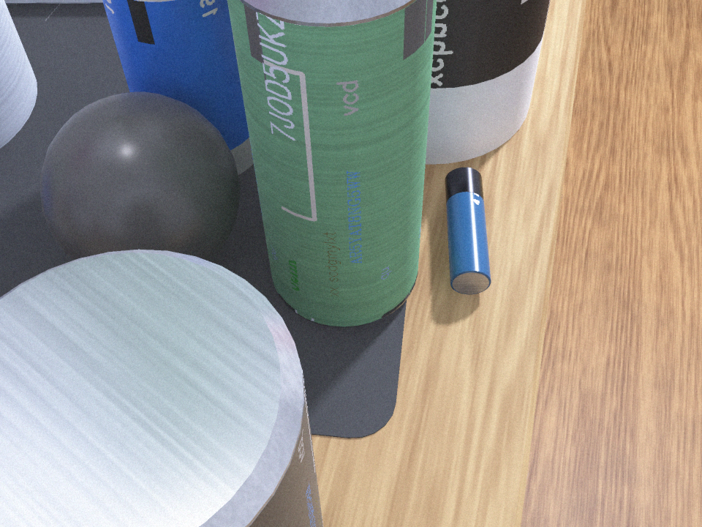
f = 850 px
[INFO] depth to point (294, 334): 11.6 inches
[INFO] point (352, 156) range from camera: 8.8 inches
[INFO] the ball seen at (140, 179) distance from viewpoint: 10.2 inches
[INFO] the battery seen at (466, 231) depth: 11.9 inches
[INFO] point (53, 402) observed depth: 6.2 inches
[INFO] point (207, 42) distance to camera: 11.3 inches
